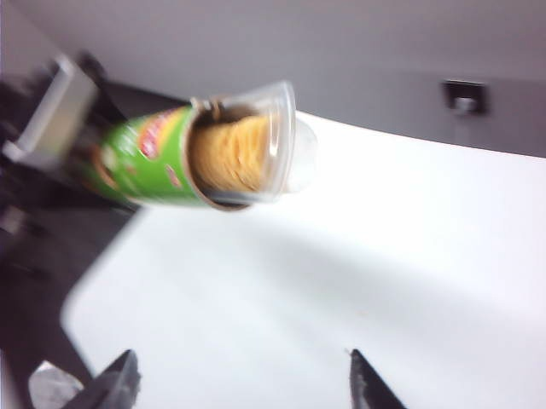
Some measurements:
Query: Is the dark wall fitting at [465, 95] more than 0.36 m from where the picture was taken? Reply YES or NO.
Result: YES
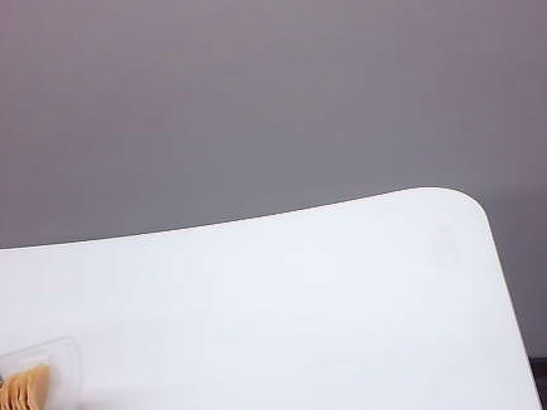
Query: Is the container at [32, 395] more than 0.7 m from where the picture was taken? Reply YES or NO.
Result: NO
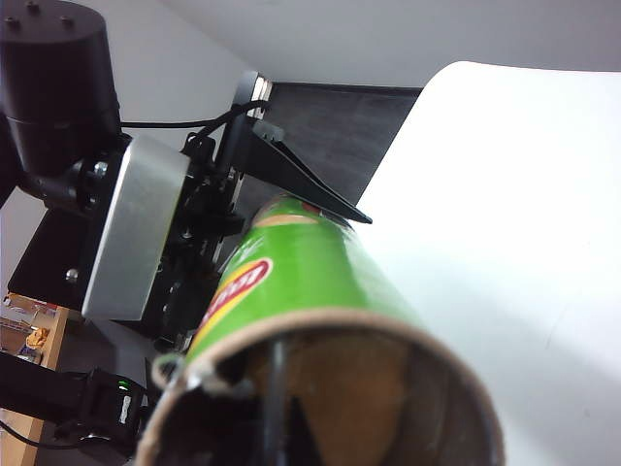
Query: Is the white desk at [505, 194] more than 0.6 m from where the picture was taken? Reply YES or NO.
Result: NO
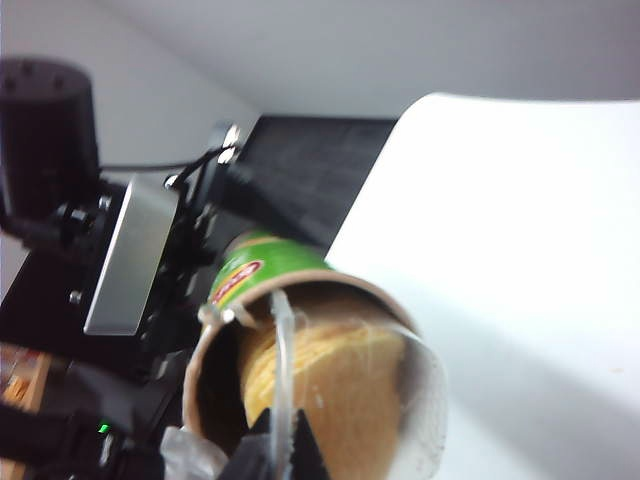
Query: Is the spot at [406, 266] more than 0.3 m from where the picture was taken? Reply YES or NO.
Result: YES
